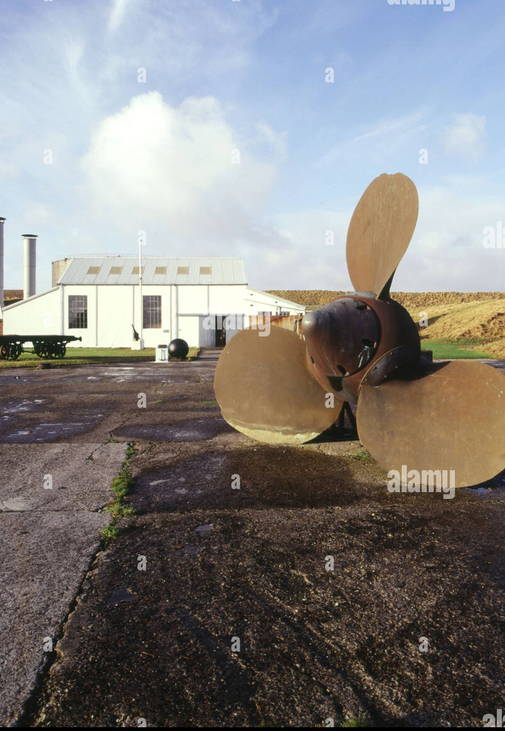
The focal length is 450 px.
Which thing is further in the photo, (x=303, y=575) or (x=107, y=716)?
(x=303, y=575)

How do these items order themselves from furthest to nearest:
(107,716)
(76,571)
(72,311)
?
(72,311), (76,571), (107,716)

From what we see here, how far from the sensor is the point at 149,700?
1754 millimetres

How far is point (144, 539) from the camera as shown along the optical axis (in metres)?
3.12

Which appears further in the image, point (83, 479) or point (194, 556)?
point (83, 479)

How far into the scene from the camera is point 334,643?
2113mm

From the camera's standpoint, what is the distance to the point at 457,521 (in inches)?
141

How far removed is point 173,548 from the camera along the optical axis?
3.00m

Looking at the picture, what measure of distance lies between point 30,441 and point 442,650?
17.8ft

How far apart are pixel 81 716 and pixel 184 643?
518mm

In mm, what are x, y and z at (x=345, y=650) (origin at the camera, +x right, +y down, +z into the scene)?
(407, 1256, 2074)

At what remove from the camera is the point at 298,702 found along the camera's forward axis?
1.77 m

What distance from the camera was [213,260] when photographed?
32810mm

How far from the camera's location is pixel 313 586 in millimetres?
2580

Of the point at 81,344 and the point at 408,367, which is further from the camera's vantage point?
the point at 81,344

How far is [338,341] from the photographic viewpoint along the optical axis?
421 centimetres

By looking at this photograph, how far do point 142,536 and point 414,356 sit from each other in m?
2.98

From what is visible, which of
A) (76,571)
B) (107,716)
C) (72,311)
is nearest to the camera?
(107,716)

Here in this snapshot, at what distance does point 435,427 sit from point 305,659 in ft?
8.87

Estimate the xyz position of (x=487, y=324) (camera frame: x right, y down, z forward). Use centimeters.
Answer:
(1297, -231, 2551)

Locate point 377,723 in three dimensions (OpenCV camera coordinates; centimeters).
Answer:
(44, 128, 169)

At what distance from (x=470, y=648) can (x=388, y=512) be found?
1.62 m

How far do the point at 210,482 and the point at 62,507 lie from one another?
1.34 m
